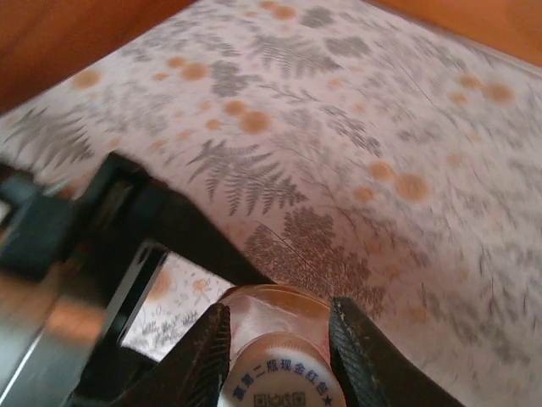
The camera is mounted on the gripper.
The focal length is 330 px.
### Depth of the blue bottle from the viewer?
Blue bottle not visible

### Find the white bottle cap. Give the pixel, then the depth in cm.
(284, 387), 9.1 cm

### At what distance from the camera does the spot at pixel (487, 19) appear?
48.9 cm

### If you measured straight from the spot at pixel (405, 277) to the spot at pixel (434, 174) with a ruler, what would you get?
13.5 cm

